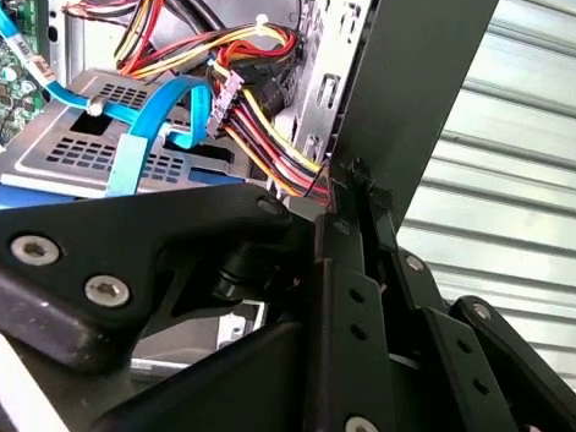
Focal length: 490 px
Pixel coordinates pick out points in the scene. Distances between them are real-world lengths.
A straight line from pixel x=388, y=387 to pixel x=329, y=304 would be 2 cm long.
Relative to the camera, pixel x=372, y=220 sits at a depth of 14 cm.
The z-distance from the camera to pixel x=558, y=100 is 35 cm.
